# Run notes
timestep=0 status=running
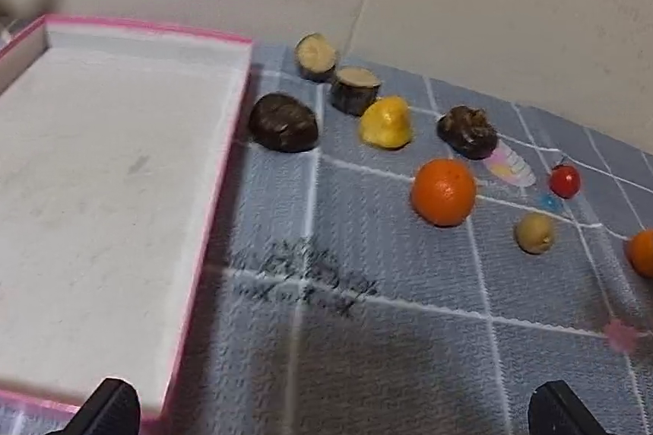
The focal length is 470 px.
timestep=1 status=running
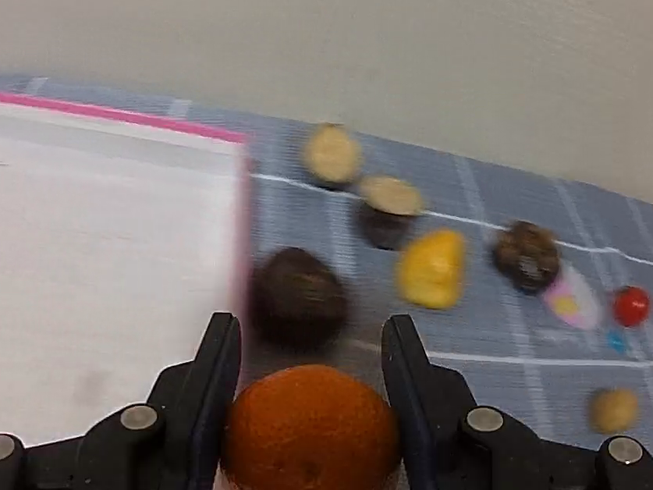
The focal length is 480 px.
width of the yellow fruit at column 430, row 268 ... 35mm
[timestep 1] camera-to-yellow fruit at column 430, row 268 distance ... 234mm
